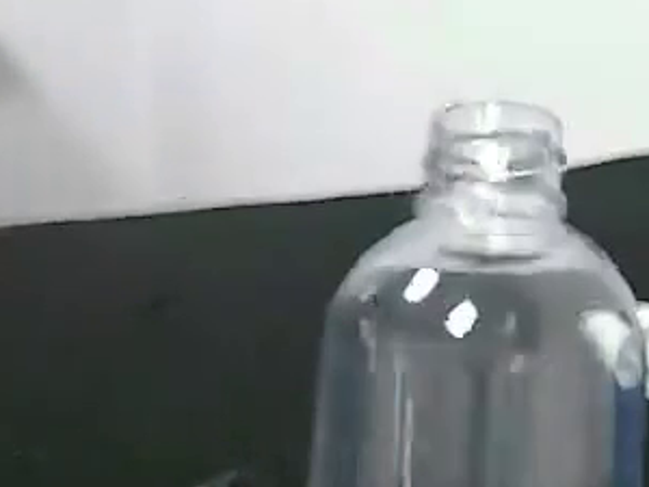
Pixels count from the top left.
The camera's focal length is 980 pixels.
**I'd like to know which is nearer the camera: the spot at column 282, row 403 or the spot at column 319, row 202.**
the spot at column 282, row 403

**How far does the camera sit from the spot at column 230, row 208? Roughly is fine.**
41 cm

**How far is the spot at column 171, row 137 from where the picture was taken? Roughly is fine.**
139 cm

